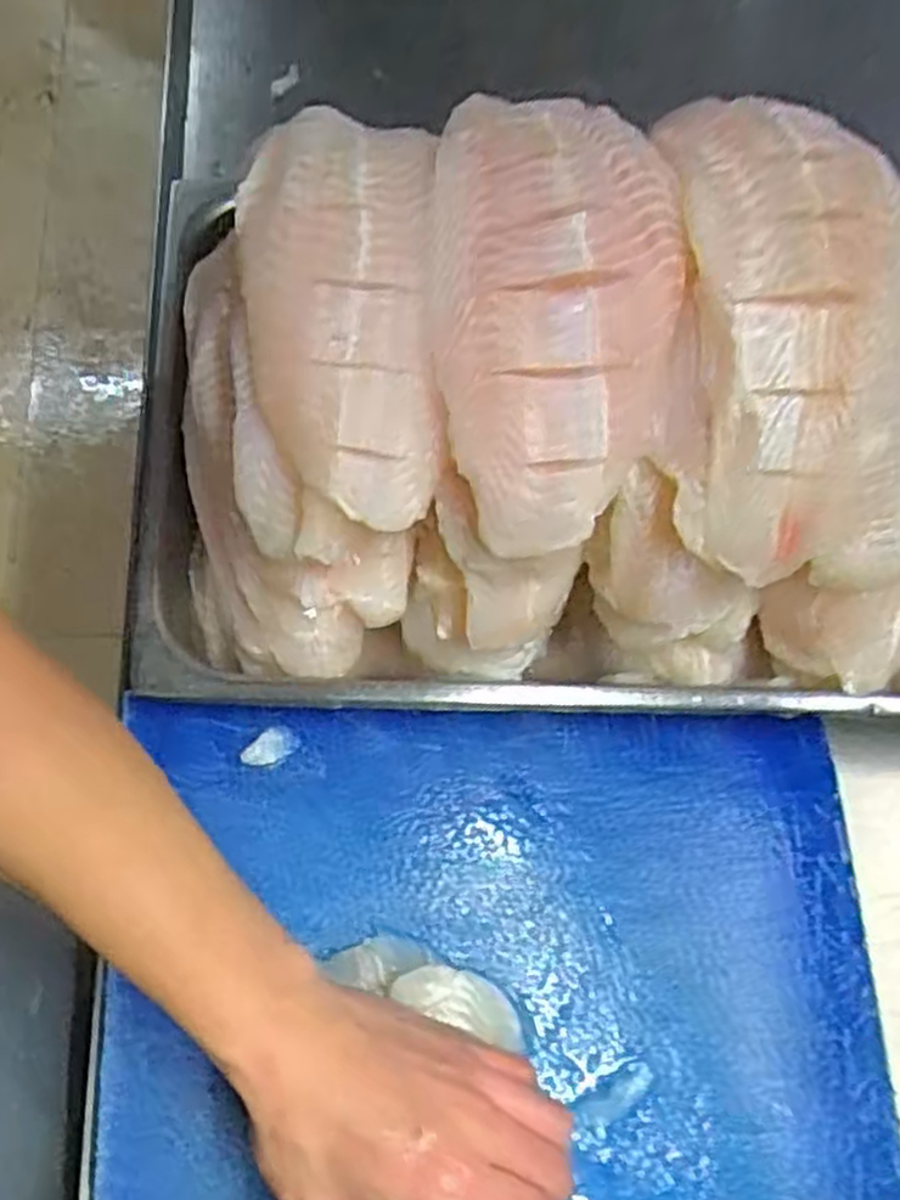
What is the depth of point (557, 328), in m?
0.355
